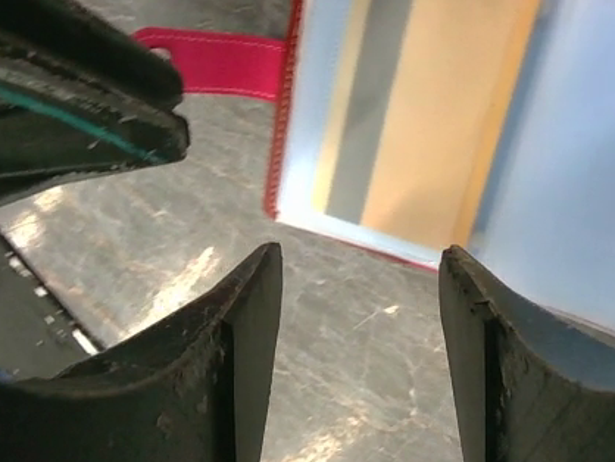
Identify the one closer to the camera: the point at (278, 193) or the point at (418, 128).
=> point at (418, 128)
Of the point at (481, 292) and the point at (370, 50), which has the smaller depth?
=> point at (481, 292)
How far is the point at (116, 203) from where the picture was taken, in cm?
=> 25.0
Need depth of the point at (44, 31) from the camera. (Unit: cm)
=> 12.5
What's the camera depth reading for the point at (372, 274), in cm?
=> 20.7
Estimate the true distance between the point at (278, 193) and the point at (370, 50). (Unit: cm)
=> 6.1
distance the point at (116, 203) and the point at (44, 31)
(Unit: cm)
=> 13.1
